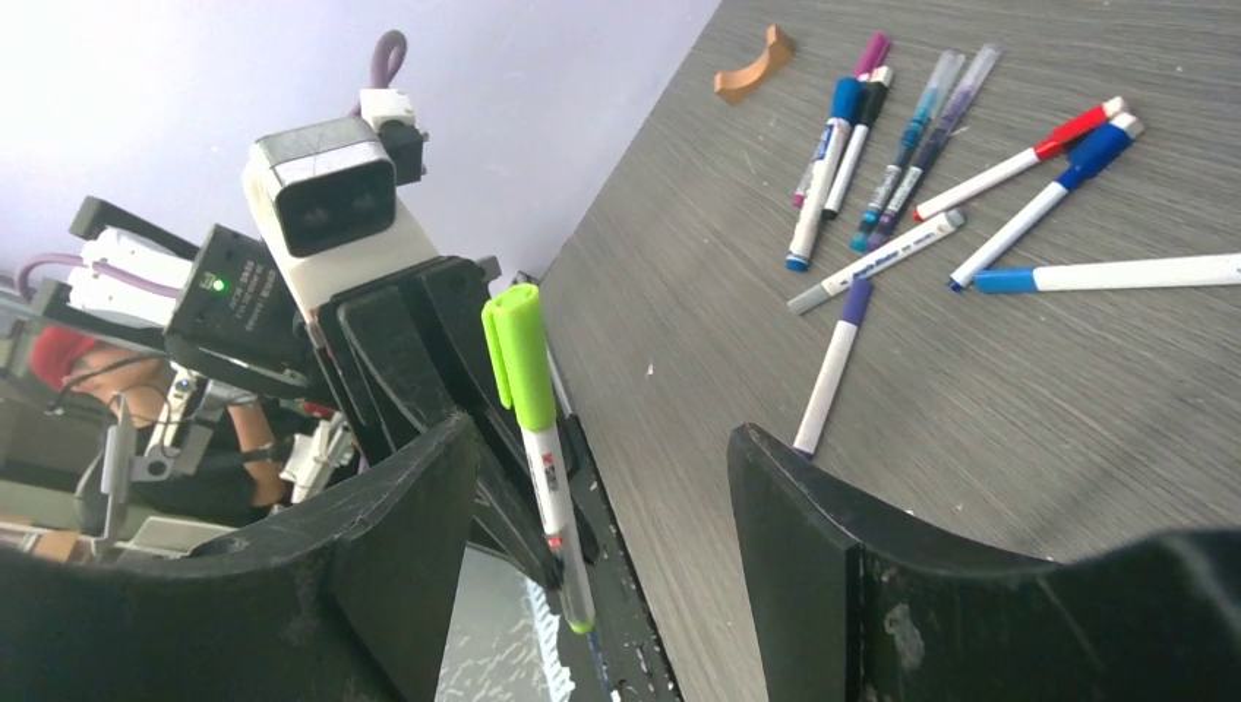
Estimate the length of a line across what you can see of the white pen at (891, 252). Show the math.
Real size ~ 12.0 cm
Opposite edges: (789, 308), (962, 214)
Size in pixels = sqrt((962 - 789)**2 + (308 - 214)**2) = 197 px
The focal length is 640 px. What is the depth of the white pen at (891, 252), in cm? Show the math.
Depth = focal length * real size / size in pixels = 640 * 12.0 / 197 = 39.0 cm
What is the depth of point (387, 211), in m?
0.237
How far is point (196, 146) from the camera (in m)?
0.720
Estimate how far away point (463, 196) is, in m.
0.843
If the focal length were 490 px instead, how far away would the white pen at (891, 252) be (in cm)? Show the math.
Depth = focal length * real size / size in pixels = 490 * 12.0 / 197 = 29.8 cm
